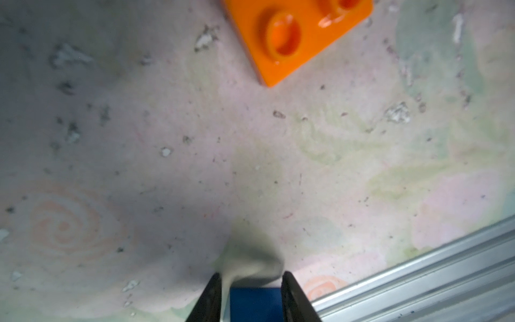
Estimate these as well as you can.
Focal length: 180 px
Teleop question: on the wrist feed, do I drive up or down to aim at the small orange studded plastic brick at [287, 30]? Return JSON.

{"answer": "up"}

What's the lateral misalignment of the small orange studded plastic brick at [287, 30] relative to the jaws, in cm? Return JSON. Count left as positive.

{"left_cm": -0.9}

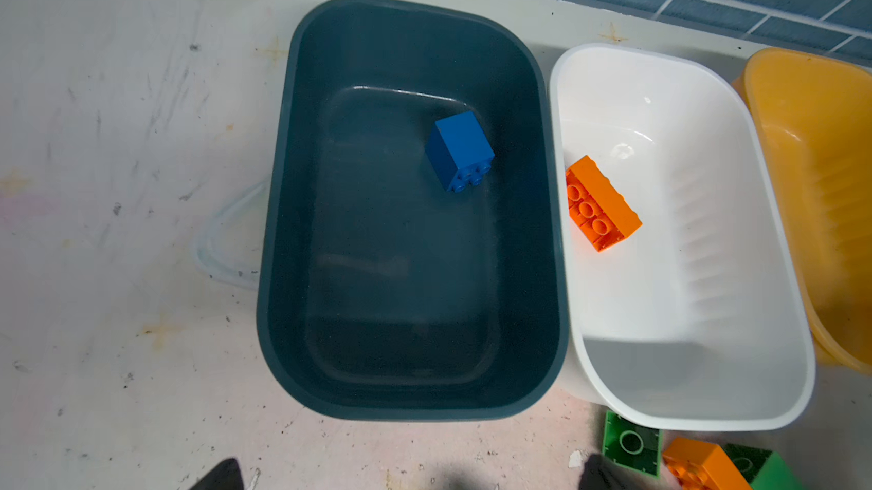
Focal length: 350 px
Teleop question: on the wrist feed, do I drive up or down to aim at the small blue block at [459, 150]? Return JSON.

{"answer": "up"}

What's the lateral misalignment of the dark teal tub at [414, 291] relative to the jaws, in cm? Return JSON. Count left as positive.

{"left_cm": -0.6}

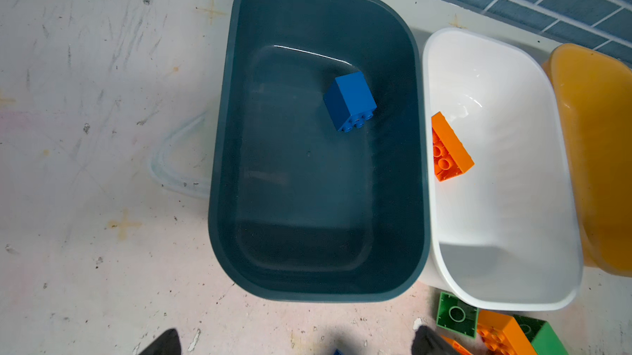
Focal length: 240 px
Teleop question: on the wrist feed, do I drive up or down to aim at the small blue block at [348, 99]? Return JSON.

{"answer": "up"}

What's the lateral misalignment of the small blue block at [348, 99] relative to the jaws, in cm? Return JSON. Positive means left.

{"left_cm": -5.3}

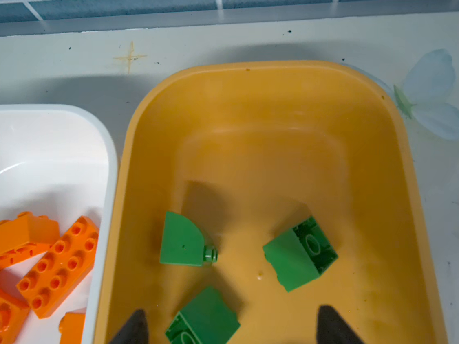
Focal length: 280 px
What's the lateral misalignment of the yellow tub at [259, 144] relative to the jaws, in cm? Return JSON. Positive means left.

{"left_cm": -2.8}

